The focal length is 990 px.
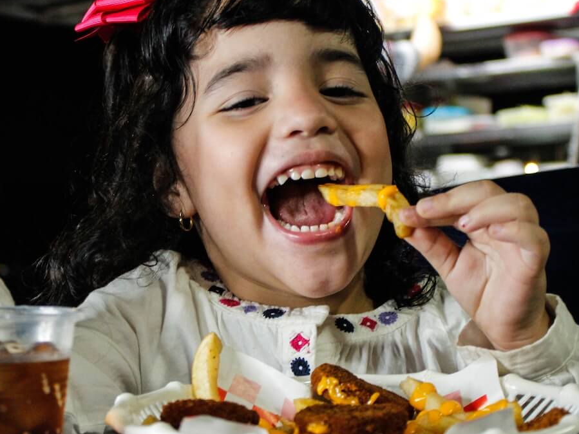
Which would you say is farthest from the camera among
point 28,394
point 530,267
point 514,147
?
point 514,147

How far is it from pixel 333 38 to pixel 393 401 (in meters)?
0.68

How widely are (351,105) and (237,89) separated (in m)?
0.16

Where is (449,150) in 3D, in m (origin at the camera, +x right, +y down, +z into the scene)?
(0.77, -0.32, 4.80)

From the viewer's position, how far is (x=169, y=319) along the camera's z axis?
4.49 ft

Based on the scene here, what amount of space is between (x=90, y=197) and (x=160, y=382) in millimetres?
503

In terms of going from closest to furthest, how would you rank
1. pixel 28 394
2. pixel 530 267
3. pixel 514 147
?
1. pixel 28 394
2. pixel 530 267
3. pixel 514 147

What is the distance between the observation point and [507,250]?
42.2 inches

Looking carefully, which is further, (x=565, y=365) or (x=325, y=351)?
(x=325, y=351)

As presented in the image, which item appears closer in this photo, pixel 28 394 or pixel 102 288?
pixel 28 394

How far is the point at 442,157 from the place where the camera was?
4729mm

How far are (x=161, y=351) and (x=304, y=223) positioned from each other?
271 mm

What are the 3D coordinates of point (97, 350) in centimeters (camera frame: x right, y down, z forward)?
(-24, 16, 121)

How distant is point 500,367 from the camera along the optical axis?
110 cm

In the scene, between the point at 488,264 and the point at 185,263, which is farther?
the point at 185,263

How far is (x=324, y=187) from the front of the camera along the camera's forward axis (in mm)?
1252

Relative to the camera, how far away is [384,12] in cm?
453

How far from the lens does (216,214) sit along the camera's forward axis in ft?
4.47

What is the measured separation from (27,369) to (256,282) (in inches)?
28.9

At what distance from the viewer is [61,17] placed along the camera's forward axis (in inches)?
214

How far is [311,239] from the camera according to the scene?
1269 mm

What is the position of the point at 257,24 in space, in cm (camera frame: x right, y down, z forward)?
(-4, -27, 136)

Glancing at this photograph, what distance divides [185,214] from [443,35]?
3266 millimetres
